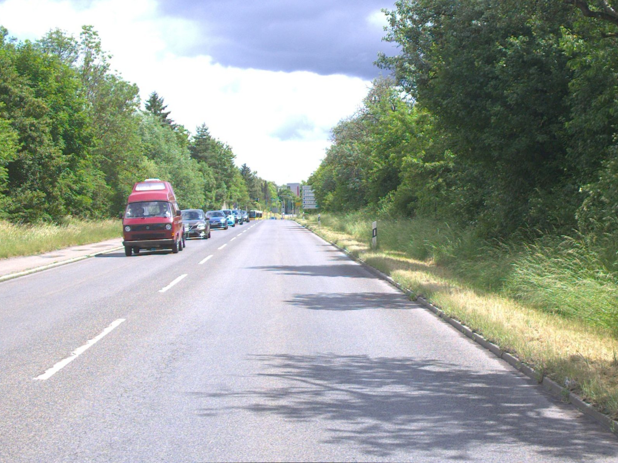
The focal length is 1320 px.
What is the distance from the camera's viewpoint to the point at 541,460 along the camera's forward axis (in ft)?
26.7

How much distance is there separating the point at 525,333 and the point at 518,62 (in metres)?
15.6

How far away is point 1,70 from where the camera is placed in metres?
63.0

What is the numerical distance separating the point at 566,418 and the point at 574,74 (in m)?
19.0

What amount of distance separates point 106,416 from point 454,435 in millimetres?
2538

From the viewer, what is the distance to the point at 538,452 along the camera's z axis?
8.31 meters

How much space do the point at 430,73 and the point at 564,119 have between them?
3754mm

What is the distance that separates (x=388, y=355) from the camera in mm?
13722

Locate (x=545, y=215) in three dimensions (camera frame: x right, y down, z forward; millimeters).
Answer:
(5328, -351, 29847)

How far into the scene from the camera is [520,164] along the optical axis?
3196cm

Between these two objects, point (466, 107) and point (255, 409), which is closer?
point (255, 409)

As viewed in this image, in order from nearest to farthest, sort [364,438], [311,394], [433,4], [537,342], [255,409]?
[364,438], [255,409], [311,394], [537,342], [433,4]

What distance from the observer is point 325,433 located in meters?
8.88

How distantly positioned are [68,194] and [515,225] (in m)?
35.0

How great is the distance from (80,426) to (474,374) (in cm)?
436

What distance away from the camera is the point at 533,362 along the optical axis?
12.4 metres

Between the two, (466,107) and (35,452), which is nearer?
(35,452)

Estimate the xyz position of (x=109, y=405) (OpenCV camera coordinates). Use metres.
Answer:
(-1.52, 1.32, 10.06)

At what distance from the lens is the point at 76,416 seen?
9519mm

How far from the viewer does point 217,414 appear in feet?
31.7

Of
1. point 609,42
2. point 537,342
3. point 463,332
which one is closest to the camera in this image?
point 537,342

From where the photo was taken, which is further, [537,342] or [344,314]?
[344,314]

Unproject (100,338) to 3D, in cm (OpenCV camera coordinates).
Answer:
(-235, 120, 1489)
